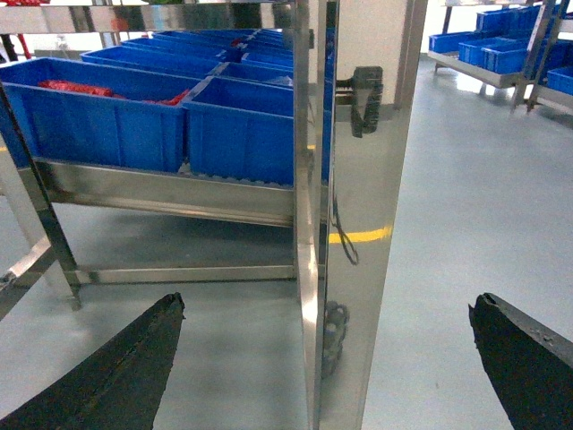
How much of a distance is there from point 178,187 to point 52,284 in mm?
367

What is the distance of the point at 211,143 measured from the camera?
2.767 ft

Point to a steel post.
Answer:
[358,225]

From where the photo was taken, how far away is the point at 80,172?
31.99 inches

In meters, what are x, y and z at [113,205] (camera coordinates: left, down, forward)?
(0.434, -0.042, 0.867)

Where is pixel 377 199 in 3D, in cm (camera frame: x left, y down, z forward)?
(-4.5, -1.3, 19.2)

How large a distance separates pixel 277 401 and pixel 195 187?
0.495 meters

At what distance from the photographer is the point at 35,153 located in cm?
82.5

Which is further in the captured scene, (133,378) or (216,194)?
(216,194)

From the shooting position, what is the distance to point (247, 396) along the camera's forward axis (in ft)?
2.300

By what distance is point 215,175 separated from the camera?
891 mm

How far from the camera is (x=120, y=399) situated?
0.074 metres

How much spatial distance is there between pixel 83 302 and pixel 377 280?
92.1 centimetres

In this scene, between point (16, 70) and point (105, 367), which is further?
point (16, 70)

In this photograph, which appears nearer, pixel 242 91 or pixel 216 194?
pixel 216 194

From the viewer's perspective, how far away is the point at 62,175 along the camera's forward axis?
0.817 m

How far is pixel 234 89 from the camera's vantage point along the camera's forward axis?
1081mm

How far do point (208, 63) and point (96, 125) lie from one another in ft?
2.427
